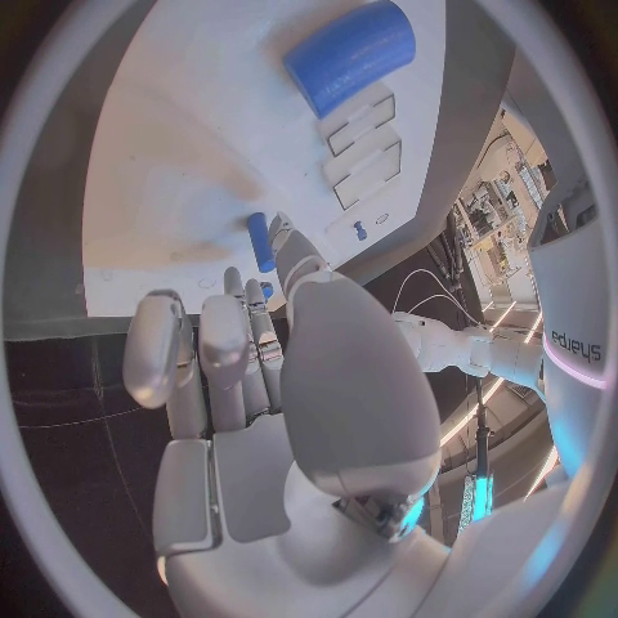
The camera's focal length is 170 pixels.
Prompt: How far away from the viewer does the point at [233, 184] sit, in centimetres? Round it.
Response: Close to 11 cm.

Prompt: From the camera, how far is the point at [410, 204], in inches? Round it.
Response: Approximately 10 in.

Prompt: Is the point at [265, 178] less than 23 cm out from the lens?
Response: yes

